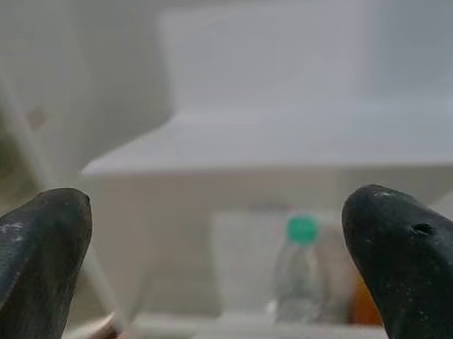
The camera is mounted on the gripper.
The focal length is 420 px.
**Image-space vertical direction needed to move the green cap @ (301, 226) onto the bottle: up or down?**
down

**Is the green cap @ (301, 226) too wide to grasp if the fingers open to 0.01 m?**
yes

